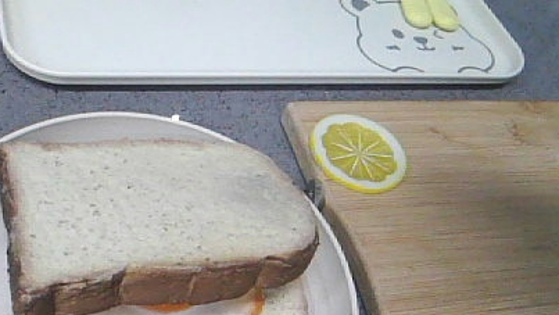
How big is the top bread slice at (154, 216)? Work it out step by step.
Actual span ~ 13.8 cm
Opposite edges: (9, 235), (302, 197)
Apparent span = sqrt((302 - 9)**2 + (235 - 197)**2) = 295 px
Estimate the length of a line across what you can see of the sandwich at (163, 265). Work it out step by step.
Actual span ~ 13.2 cm
Opposite edges: (11, 286), (316, 245)
Apparent span = sqrt((316 - 11)**2 + (286 - 245)**2) = 308 px
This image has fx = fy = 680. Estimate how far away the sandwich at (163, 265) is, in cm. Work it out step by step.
Depth = focal length * actual span / apparent span = 680 * 13.2 / 308 = 29.1 cm
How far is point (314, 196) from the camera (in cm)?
37.6
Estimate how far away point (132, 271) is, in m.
0.27
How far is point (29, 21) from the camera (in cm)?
42.5
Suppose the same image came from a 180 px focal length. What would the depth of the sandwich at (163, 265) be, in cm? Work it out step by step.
Depth = focal length * actual span / apparent span = 180 * 13.2 / 308 = 7.7 cm
